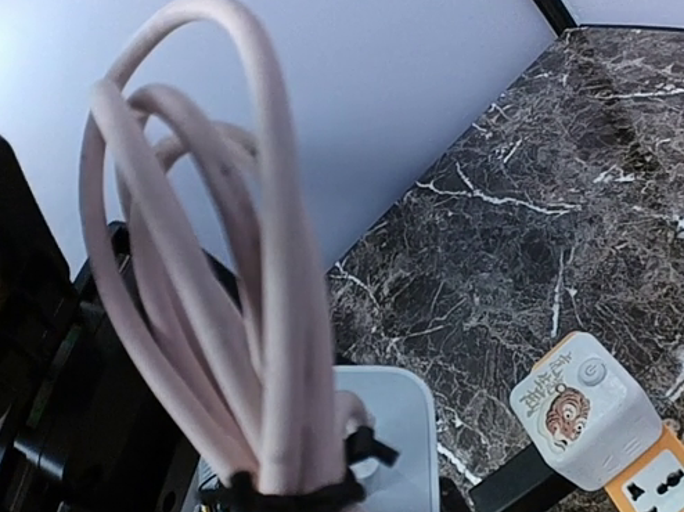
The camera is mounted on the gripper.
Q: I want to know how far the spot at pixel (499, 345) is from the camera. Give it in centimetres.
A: The spot at pixel (499, 345) sits about 37.4 centimetres away.
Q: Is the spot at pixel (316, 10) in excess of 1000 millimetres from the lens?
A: No.
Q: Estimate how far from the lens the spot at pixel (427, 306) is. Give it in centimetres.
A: About 47.6 centimetres from the camera.
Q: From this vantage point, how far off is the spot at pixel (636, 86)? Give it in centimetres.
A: It's roughly 42.6 centimetres from the lens.
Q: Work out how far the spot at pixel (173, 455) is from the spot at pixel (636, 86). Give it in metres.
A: About 0.535 metres apart.
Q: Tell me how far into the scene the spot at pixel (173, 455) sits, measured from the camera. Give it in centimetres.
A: The spot at pixel (173, 455) sits about 12.9 centimetres away.
